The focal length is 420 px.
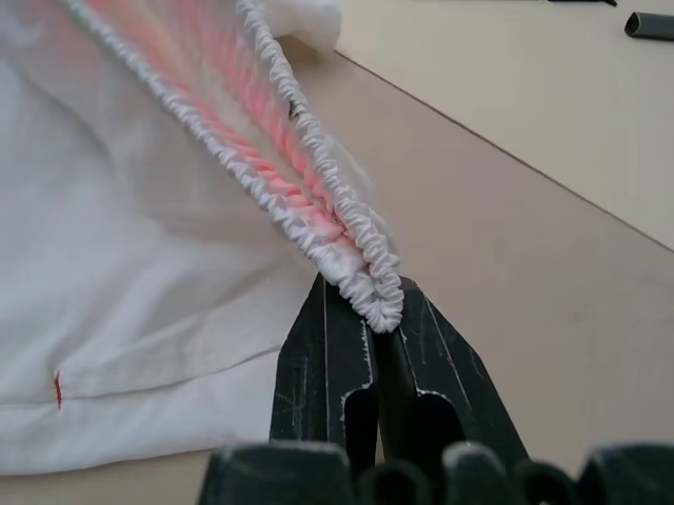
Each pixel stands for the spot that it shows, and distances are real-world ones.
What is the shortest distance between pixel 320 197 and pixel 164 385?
0.097 m

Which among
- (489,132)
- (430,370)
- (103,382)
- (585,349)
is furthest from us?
(489,132)

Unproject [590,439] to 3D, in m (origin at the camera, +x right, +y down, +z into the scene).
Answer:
(0.099, 0.073, 0.158)

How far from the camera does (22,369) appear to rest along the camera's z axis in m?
0.132

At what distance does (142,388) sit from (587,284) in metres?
0.201

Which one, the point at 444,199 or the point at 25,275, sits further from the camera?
the point at 444,199

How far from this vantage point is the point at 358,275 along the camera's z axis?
0.070 meters

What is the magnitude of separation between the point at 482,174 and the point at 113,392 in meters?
0.213

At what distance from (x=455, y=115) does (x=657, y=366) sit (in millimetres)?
184

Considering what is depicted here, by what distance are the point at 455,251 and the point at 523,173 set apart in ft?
0.292

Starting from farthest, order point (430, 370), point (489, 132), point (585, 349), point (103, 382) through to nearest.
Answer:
point (489, 132)
point (585, 349)
point (103, 382)
point (430, 370)

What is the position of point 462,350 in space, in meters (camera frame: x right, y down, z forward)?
(0.020, 0.016, 0.065)

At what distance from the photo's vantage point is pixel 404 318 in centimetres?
6.8

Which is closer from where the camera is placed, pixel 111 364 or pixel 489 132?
pixel 111 364

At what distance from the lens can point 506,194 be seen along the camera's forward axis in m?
0.236

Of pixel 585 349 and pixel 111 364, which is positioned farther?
pixel 585 349

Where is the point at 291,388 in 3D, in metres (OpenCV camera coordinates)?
(-0.006, 0.020, 0.060)

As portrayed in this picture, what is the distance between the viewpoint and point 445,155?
25.2 centimetres

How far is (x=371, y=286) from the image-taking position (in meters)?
0.069

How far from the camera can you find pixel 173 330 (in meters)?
0.140

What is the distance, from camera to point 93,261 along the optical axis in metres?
0.150

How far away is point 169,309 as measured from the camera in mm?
142

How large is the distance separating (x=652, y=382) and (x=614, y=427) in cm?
3.1
